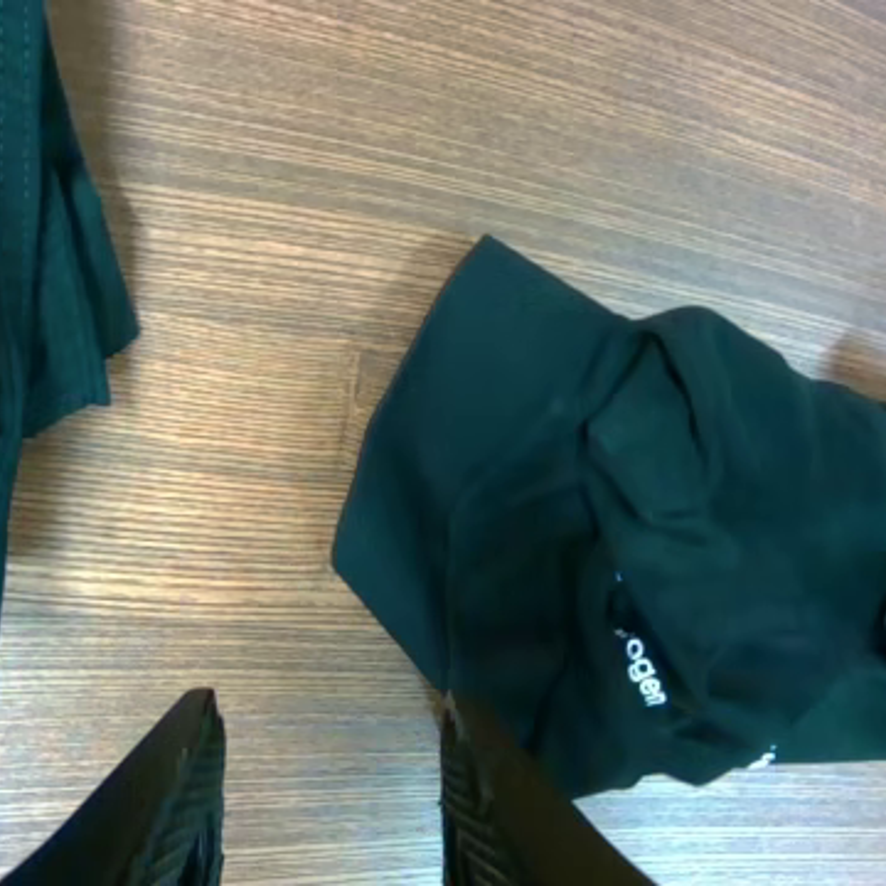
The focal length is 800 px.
If the gripper stays put, does the dark garment at [646, 515] need to shift left to align with it?
Yes
Moving forward 41 centimetres, would the gripper's fingertips go farther than the dark garment at [646, 515]?
Yes
